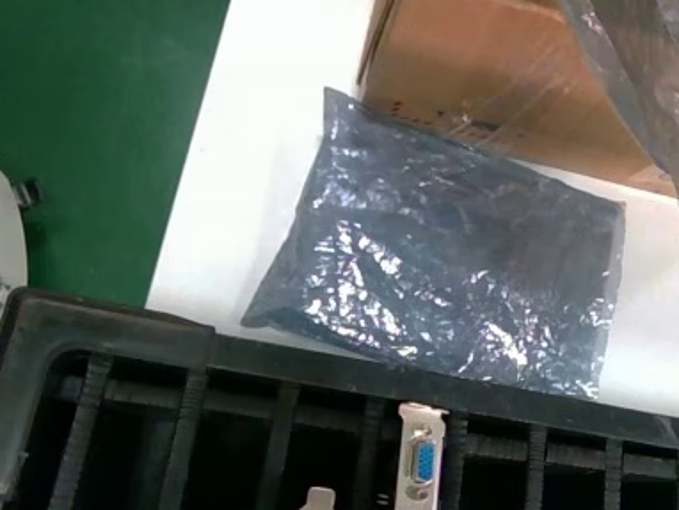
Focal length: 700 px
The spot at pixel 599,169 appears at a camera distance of 487 millimetres.
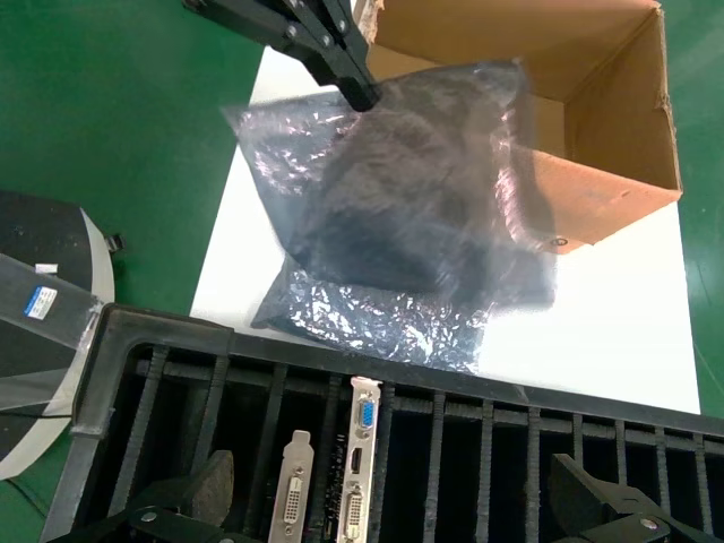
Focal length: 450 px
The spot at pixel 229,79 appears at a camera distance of 1292 millimetres.
